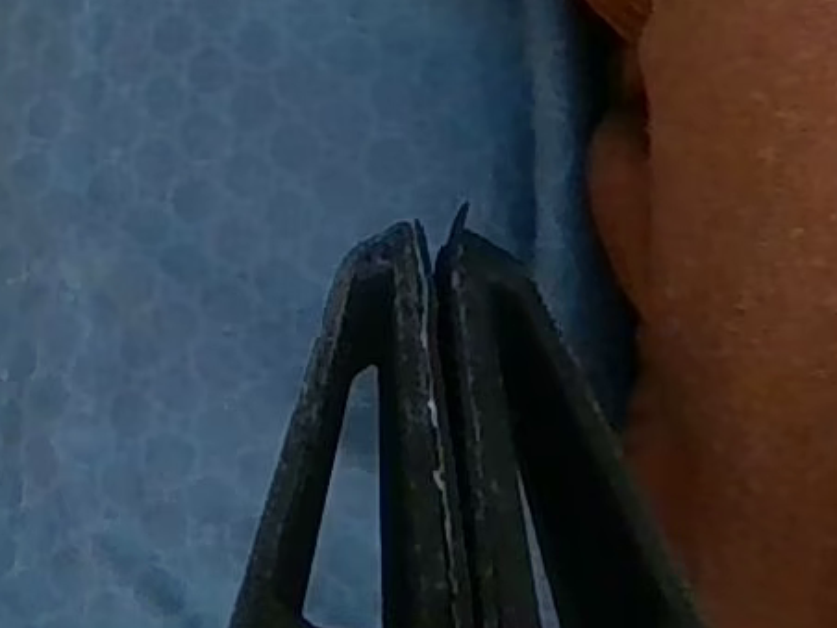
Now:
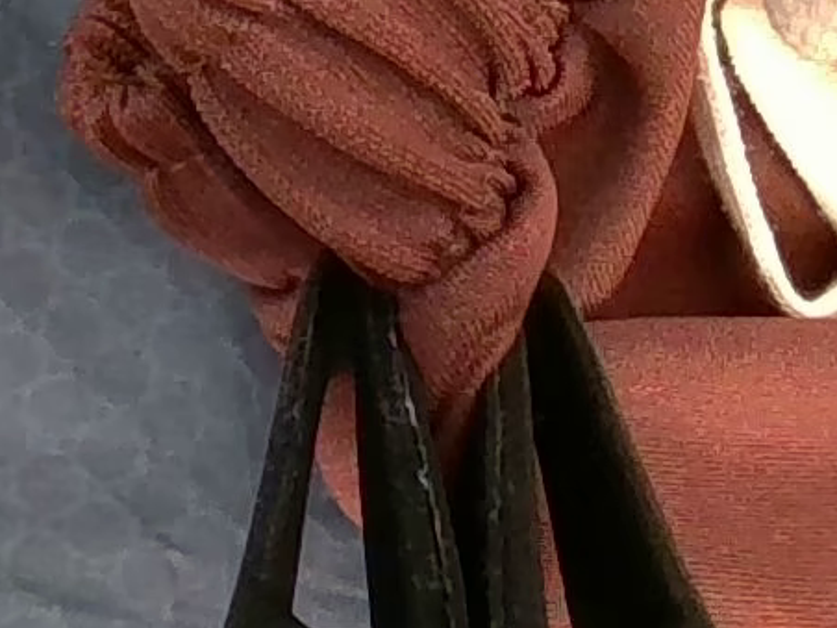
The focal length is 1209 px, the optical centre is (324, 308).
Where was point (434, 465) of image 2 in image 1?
on the gripper
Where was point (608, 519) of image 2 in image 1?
on the gripper
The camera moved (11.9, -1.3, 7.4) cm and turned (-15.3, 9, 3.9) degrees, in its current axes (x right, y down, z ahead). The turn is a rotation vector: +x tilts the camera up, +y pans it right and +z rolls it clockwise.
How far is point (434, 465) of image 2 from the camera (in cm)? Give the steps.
In image 1: it moves with the camera, so can't triangulate
Depth by eye: about 9.8 cm
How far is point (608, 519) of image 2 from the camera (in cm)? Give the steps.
In image 1: it moves with the camera, so can't triangulate
Depth by eye: about 9.5 cm
